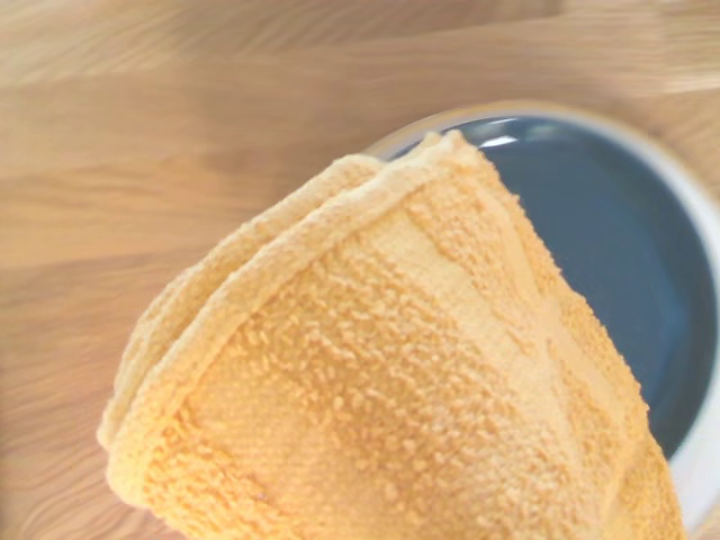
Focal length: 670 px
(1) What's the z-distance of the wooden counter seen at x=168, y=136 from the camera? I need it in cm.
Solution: approx. 37.5 cm
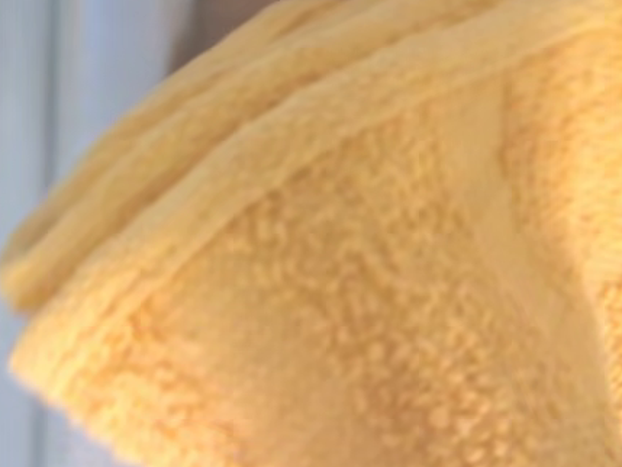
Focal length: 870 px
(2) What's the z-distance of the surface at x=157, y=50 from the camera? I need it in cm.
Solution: approx. 18.0 cm
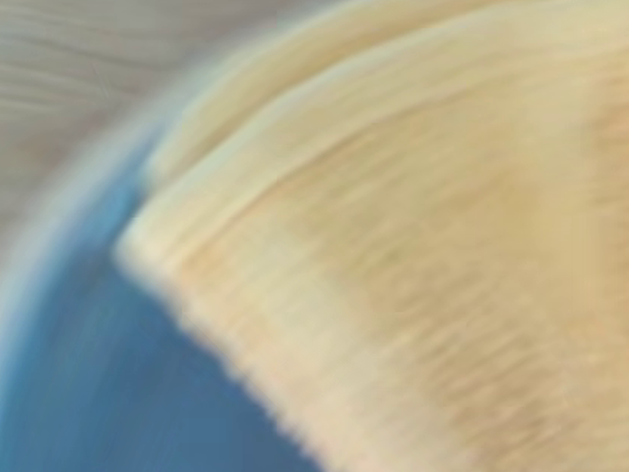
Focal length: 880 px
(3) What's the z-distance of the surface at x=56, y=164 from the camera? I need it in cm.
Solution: approx. 19.8 cm
